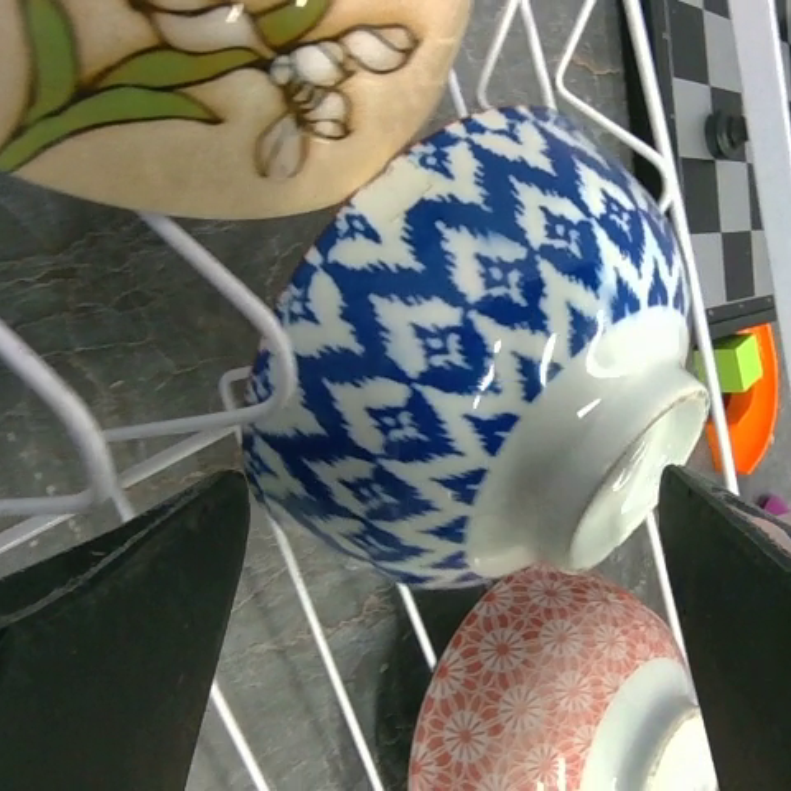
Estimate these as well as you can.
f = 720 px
What distance is the green block at (737, 350) from the robot's fingertips in centimetres?
=> My estimate: 26.0 centimeters.
What lateral offset separates the pink-red patterned bowl at (557, 712) from the gripper's fingertips in centimetres?
=> Close to 2.9 centimeters to the right.
